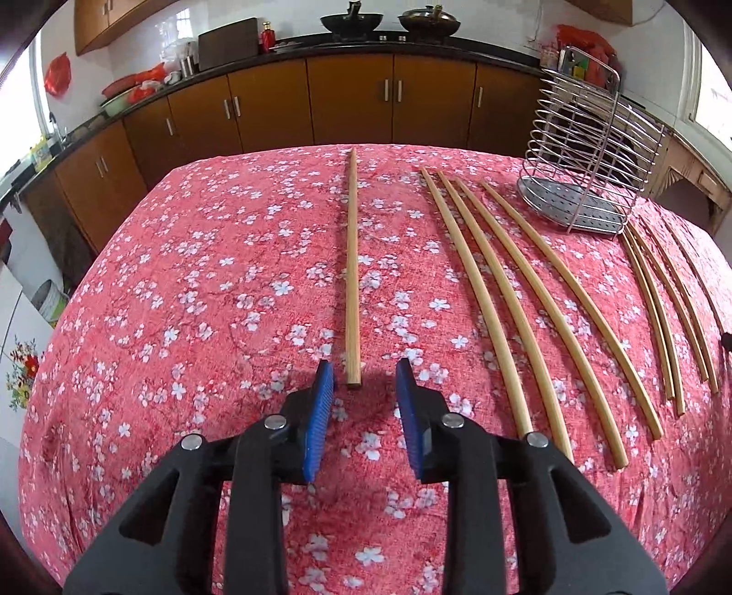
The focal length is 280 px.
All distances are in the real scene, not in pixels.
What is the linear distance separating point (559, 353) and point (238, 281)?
19.8cm

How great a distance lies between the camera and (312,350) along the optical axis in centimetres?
13.7

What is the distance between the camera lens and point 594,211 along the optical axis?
0.699 ft

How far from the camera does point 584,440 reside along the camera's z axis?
97 millimetres

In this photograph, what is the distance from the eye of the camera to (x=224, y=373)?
5.04 inches

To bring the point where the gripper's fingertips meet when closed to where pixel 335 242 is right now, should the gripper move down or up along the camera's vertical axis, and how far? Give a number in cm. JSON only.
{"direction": "up", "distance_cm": 7.2}

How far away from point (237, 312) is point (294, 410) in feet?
0.30

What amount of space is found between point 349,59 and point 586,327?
1.29m

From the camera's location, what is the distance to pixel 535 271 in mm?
170

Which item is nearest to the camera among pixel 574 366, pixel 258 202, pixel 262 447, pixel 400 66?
pixel 262 447

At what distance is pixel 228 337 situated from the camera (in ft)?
0.46

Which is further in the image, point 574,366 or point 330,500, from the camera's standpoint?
point 574,366

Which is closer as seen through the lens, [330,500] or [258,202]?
[330,500]

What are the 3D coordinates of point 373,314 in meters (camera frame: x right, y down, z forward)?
(0.004, 0.009, 0.151)

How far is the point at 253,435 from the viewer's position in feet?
0.22

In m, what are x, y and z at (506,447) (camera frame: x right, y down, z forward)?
(0.042, 0.045, 0.068)

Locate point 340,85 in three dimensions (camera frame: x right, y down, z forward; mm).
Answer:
(-108, -932, 983)

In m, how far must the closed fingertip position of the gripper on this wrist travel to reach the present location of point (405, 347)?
0.02

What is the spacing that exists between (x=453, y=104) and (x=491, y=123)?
0.22 metres

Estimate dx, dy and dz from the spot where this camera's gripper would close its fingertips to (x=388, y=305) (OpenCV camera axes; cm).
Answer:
(1.3, -3.0, 2.4)

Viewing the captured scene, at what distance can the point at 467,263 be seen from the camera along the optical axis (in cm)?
16.9

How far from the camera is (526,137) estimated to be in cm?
111.2

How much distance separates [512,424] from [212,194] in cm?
30.5

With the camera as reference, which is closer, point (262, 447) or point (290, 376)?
point (262, 447)

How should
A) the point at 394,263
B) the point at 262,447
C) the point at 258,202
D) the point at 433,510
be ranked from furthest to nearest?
the point at 258,202 > the point at 394,263 > the point at 433,510 > the point at 262,447

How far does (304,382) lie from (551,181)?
30.2 centimetres

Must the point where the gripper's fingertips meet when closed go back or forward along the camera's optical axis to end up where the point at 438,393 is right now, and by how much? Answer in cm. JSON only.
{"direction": "back", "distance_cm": 3.9}
